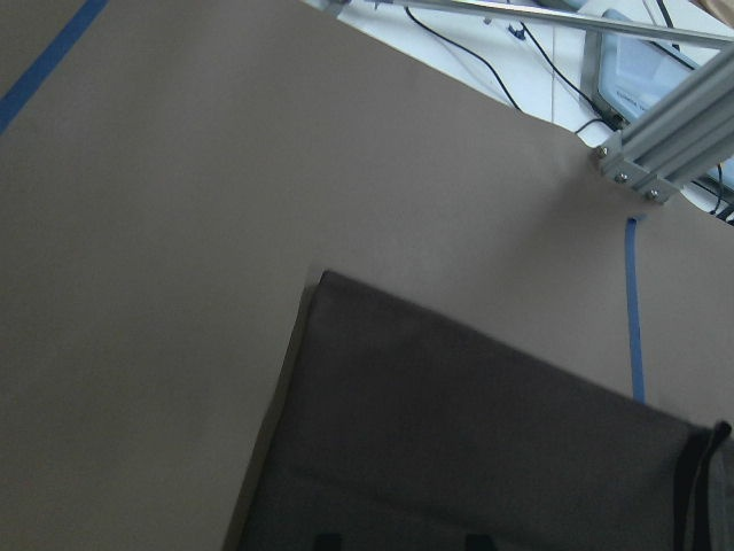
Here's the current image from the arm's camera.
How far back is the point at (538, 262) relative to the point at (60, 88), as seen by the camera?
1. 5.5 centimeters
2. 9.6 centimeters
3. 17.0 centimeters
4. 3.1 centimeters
2
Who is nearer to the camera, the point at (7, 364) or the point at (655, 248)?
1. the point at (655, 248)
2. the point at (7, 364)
2
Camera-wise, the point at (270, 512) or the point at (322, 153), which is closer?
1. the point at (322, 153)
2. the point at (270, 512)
2
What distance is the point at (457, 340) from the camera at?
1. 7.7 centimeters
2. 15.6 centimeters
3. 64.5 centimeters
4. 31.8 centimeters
4
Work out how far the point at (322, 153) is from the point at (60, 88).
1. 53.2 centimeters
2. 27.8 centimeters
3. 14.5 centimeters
3
